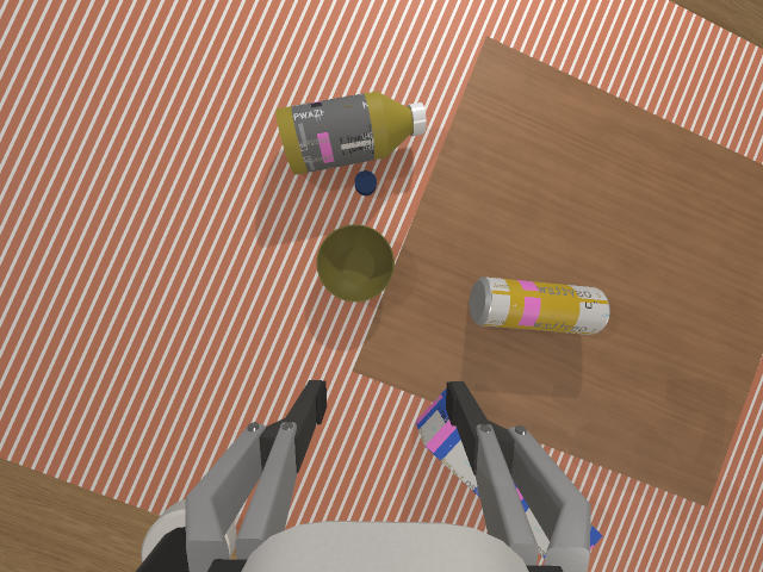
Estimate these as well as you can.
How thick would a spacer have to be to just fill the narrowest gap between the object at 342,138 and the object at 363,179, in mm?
9 mm

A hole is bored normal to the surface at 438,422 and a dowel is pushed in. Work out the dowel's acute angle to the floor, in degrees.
1 degree

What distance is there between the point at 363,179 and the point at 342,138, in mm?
54 mm

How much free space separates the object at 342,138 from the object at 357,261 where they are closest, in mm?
64 mm

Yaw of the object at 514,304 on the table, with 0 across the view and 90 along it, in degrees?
5 degrees

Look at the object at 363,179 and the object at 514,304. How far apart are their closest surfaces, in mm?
153 mm

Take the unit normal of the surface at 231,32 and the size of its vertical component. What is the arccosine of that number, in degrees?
0 degrees

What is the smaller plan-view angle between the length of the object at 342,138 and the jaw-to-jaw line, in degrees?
12 degrees

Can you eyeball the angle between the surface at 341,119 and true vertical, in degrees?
84 degrees

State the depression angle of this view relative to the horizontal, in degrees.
86 degrees

